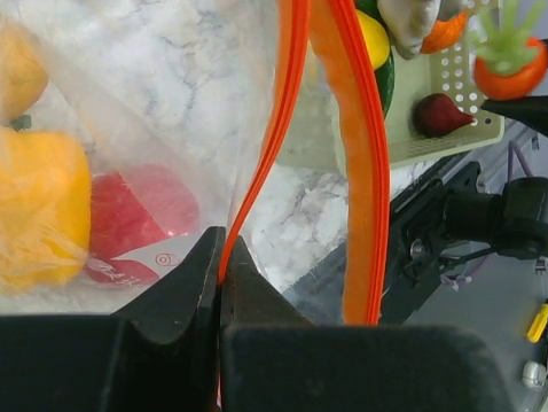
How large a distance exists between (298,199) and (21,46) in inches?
10.43

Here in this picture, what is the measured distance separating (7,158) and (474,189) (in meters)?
0.608

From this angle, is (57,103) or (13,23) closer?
(13,23)

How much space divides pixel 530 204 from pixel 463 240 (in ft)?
0.351

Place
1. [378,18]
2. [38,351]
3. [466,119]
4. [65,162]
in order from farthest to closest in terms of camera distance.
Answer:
[466,119]
[378,18]
[65,162]
[38,351]

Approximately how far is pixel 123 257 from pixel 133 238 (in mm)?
14

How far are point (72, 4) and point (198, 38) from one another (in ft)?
0.316

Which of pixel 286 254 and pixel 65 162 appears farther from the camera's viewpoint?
pixel 286 254

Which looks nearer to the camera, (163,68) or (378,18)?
(163,68)

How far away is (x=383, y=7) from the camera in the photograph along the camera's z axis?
0.401 m

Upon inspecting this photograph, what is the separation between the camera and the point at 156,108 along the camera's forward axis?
0.321 metres

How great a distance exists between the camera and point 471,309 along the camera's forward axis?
685mm

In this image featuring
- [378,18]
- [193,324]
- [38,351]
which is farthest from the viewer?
[378,18]

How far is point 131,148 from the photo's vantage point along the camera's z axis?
1.021 feet

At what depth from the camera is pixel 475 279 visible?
68.6 centimetres

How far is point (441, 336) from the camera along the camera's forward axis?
0.035 m

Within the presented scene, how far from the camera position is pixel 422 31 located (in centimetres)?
38.0

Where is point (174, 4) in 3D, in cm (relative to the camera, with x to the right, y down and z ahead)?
(-7.4, -15.0, 32.2)

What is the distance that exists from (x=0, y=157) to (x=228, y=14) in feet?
0.720

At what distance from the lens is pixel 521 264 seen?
2.621ft

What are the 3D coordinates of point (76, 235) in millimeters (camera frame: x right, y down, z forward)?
(-105, 16, 232)

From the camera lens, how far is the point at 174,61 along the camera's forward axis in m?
0.327

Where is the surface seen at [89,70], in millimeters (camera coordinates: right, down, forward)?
(-122, -90, 286)
